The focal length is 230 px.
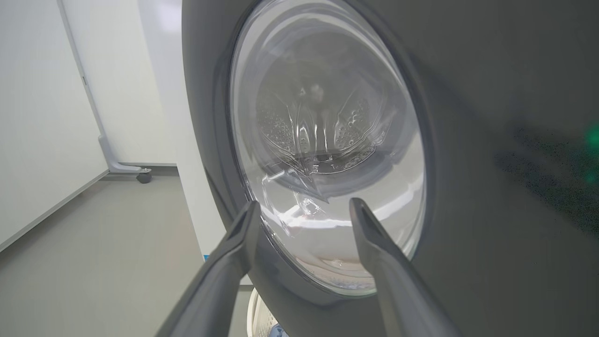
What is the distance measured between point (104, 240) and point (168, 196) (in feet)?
0.899

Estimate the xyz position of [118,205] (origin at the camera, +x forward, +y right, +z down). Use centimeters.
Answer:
(88.6, -71.2, 10.1)

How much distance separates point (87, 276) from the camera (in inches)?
23.89

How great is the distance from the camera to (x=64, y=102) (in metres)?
0.772

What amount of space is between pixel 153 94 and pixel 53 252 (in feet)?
2.033

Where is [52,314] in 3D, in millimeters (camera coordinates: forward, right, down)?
(510, -593, 323)

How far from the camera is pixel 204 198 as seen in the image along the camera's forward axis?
1.530 ft

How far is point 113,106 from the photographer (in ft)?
2.929

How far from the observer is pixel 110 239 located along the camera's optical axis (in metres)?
0.730

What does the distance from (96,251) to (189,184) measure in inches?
20.19

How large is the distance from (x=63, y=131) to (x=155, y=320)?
753mm

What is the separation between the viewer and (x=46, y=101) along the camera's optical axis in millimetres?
708

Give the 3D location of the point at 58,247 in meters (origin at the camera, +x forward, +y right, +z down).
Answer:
(0.682, -0.755, 0.213)

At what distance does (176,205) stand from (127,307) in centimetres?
42.2

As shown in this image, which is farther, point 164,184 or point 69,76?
point 164,184

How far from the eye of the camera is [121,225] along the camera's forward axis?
0.786 m

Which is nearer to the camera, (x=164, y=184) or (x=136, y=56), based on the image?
(x=136, y=56)

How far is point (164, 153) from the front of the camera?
39.41 inches

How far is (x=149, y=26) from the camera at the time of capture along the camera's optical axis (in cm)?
31.2

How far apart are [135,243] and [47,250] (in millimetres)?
260
